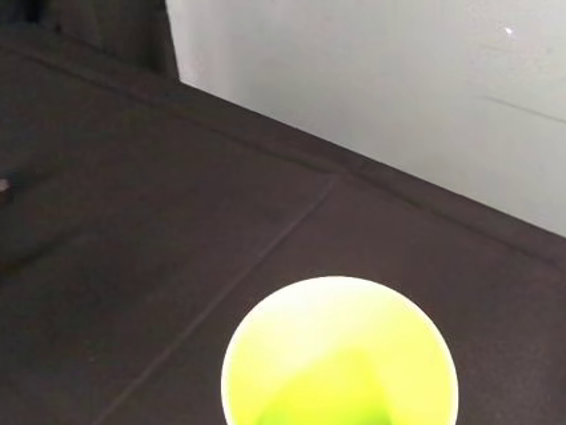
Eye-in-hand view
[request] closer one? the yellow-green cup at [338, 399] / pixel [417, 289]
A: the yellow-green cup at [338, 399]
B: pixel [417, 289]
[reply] A
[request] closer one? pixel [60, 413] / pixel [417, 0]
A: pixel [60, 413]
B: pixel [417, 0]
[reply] A
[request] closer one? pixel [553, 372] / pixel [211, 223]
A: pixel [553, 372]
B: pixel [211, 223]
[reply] A
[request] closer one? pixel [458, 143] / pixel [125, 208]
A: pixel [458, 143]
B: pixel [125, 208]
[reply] B
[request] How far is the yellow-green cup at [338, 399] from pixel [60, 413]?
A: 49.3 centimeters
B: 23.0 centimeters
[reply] B
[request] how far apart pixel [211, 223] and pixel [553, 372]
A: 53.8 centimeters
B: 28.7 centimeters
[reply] B
